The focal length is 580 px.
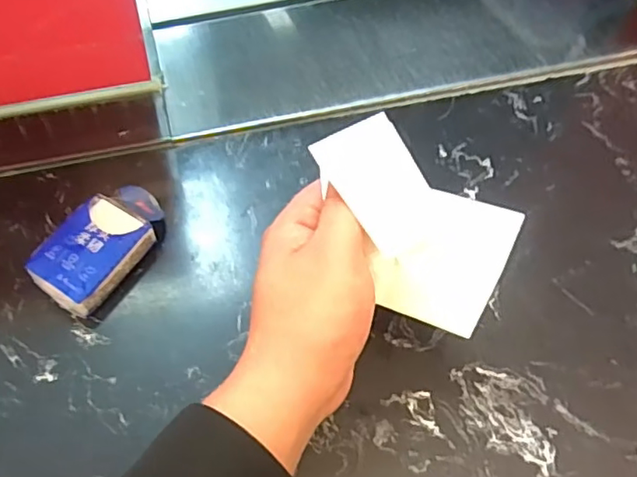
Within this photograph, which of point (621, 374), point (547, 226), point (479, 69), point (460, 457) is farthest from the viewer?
point (479, 69)

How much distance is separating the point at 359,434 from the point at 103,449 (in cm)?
14.9

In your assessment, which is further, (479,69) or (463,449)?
(479,69)

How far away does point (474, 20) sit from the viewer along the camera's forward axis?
53.8 centimetres

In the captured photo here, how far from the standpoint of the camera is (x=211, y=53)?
1.620 feet

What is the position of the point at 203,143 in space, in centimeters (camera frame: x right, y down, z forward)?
(-9.0, -7.3, 44.9)

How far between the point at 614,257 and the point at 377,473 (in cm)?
21.7

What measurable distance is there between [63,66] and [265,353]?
0.992ft

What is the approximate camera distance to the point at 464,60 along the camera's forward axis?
509mm

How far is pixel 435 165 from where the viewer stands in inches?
17.79

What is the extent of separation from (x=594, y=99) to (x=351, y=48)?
0.618 ft

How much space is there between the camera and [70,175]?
0.42 m

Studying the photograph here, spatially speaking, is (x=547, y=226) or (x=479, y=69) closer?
(x=547, y=226)

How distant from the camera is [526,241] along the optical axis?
16.63 inches

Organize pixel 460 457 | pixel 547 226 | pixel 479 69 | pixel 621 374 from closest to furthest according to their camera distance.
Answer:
pixel 460 457 → pixel 621 374 → pixel 547 226 → pixel 479 69

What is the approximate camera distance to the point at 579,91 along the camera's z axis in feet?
1.66

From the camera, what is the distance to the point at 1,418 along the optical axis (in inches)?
12.32

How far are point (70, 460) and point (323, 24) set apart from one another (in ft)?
1.31

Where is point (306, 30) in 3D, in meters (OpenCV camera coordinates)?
(-0.014, -0.173, 0.515)

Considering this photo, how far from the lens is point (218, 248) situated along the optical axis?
39.7 centimetres

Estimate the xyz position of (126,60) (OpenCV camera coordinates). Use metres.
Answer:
(-0.150, -0.137, 0.447)

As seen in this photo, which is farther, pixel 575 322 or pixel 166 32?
pixel 166 32

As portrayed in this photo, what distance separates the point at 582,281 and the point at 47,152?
1.360ft
